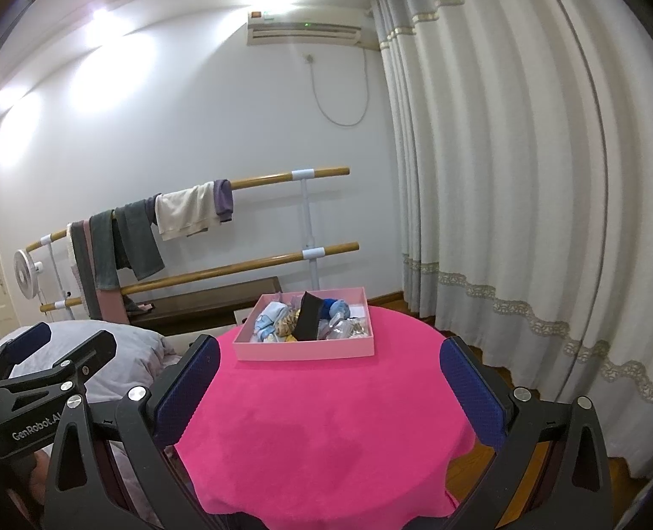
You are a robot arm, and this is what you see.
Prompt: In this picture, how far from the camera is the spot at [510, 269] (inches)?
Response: 39.7 inches

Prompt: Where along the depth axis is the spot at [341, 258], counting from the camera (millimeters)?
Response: 2018 millimeters

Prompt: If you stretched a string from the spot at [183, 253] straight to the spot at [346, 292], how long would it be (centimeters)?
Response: 140.3 centimeters

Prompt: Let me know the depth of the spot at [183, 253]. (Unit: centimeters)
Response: 163.3 centimeters

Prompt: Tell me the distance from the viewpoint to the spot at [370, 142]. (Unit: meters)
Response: 1.840 meters

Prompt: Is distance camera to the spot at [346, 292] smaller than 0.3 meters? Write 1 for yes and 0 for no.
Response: 0

